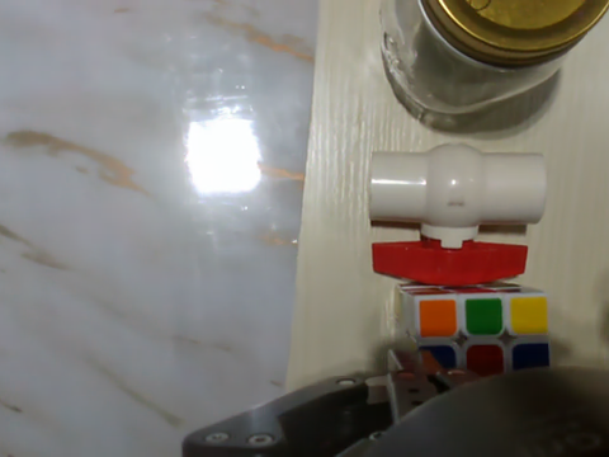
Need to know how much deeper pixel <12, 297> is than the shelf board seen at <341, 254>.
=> about 128 mm
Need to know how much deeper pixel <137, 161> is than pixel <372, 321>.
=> about 132 mm
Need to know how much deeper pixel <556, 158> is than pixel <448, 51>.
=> about 73 mm
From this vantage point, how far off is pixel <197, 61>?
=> about 422 mm
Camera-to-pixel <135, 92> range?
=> about 421 mm
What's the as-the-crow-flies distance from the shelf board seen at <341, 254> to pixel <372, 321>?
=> about 37 mm
